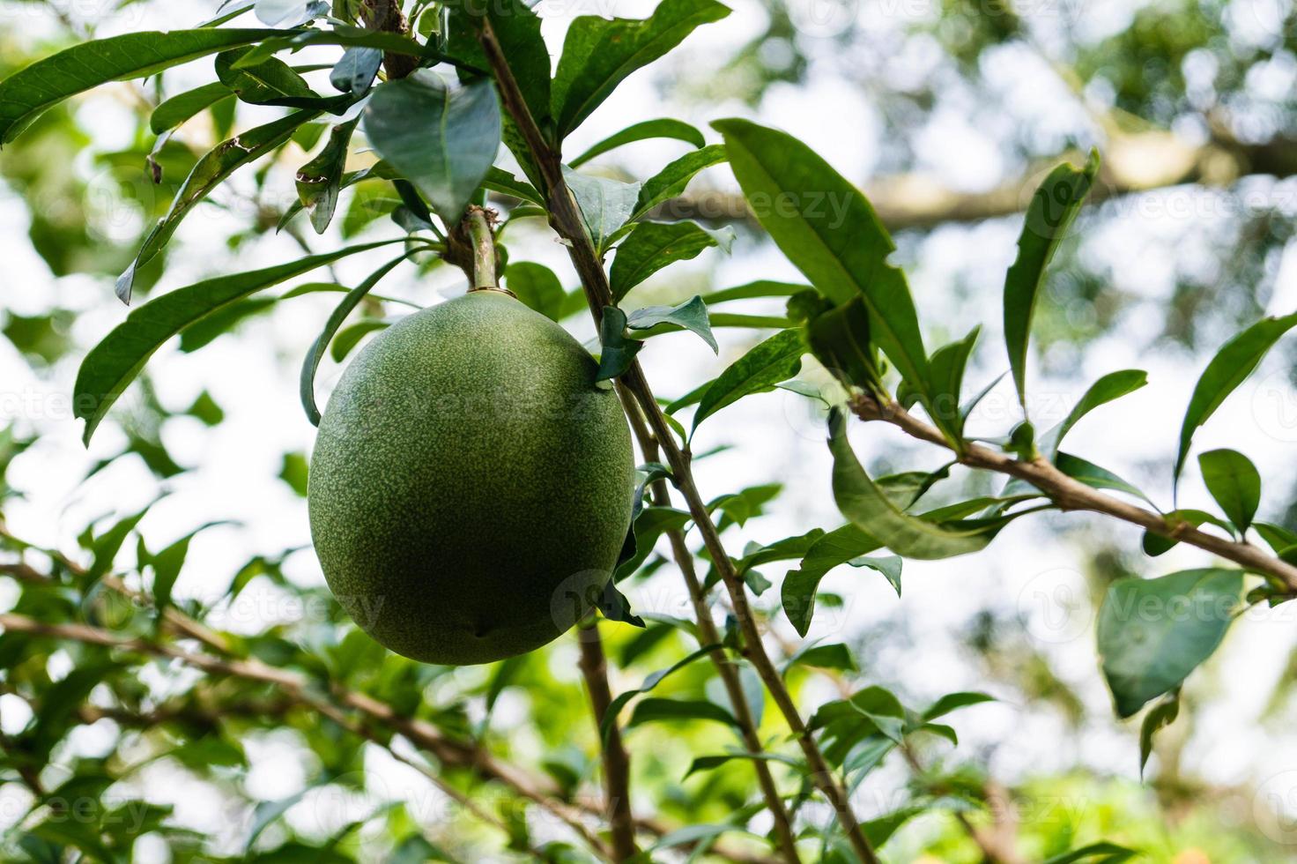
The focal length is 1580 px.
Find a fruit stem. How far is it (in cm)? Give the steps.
Location: (481, 247)
Opposite edges: (475, 205), (486, 286)
Apparent span = √((486 - 475)² + (286 - 205)²) = 82 px
Actual span ≈ 3.0 cm
Distance from the camera = focal length × actual span / apparent span = 1580 × 3.0 / 82 = 57.8 cm
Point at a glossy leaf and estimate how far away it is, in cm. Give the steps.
Location: (167, 324)
Opposite edges: (74, 388), (388, 240)
Apparent span = √((388 - 74)² + (388 - 240)²) = 347 px
Actual span ≈ 12.2 cm
Distance from the camera = focal length × actual span / apparent span = 1580 × 12.2 / 347 = 55.6 cm
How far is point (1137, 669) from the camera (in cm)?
41.8
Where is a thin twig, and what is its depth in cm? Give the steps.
Location: (658, 427)
Opposite edges: (476, 18), (865, 861)
Apparent span = √((865 - 476)² + (861 - 18)²) = 928 px
Actual span ≈ 30.9 cm
Distance from the camera = focal length × actual span / apparent span = 1580 × 30.9 / 928 = 52.6 cm
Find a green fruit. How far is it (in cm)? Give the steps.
Location: (470, 483)
Opposite edges: (444, 662), (498, 294)
Apparent span = √((498 - 444)² + (662 - 294)²) = 372 px
Actual span ≈ 11.8 cm
Distance from the camera = focal length × actual span / apparent span = 1580 × 11.8 / 372 = 50.1 cm
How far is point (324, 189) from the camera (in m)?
0.54
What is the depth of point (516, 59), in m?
0.50
